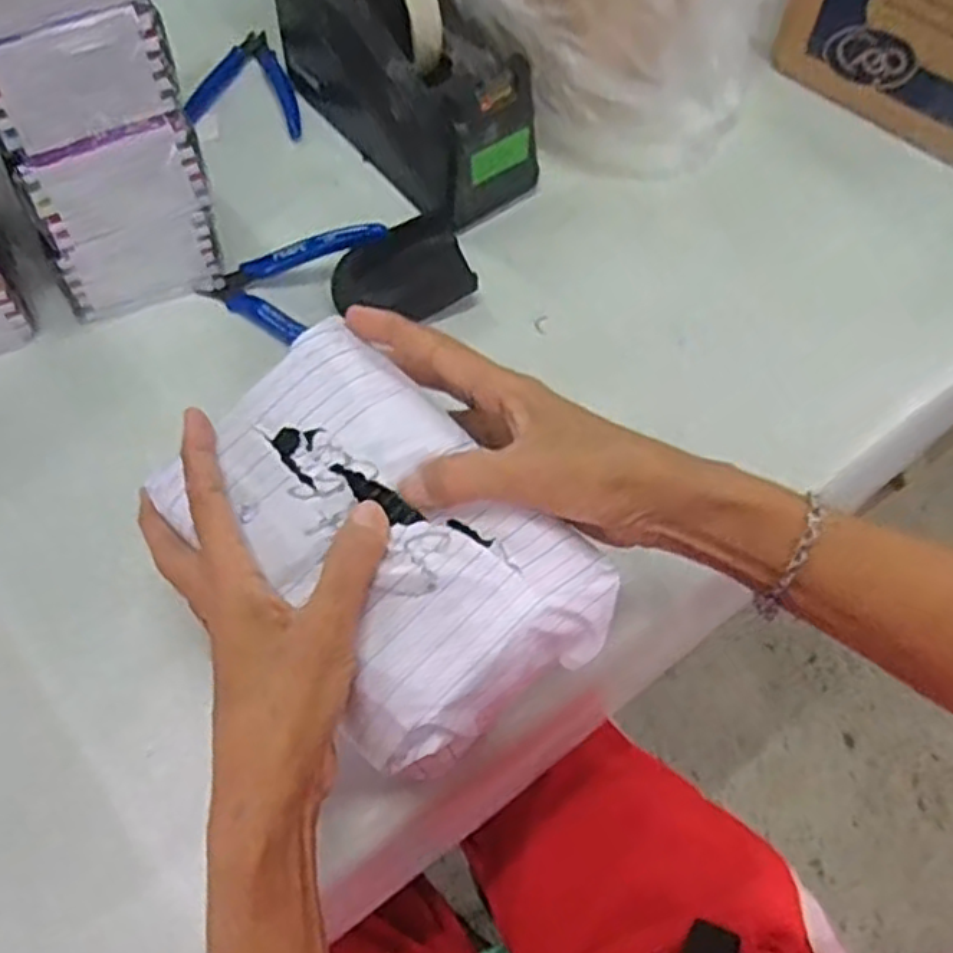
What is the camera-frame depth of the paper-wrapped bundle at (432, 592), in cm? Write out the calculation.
Edges: (277, 365), (580, 668)
Physical size across the line of sight ≈ 18.3 cm
Size in the image = sqrt((580 - 277)^2 + (668 - 365)^2) = 429 px
Focal length ≈ 870 px
Depth = focal length * physical size / size in the image = 870 * 18.3 / 429 = 37.1 cm
